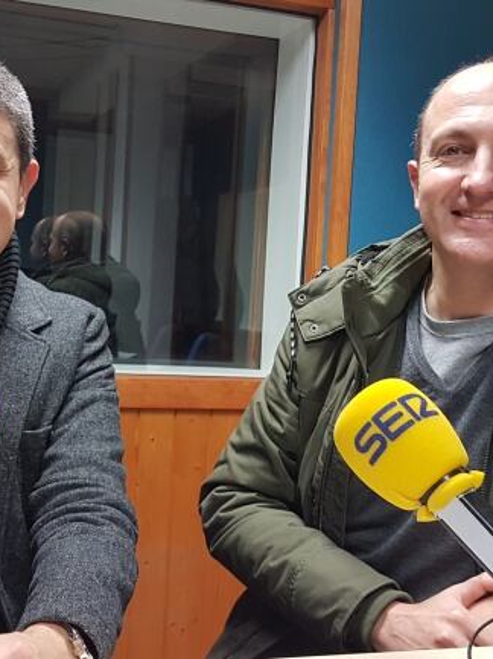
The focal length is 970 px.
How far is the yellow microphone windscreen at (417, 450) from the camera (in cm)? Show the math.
Opposite edges: (359, 392), (448, 508)
Physical size ≈ 12.4 cm
Size in pixels = √((448 - 359)² + (508 - 392)²) = 146 px
Depth = focal length × physical size / size in pixels = 970 × 12.4 / 146 = 82.4 cm
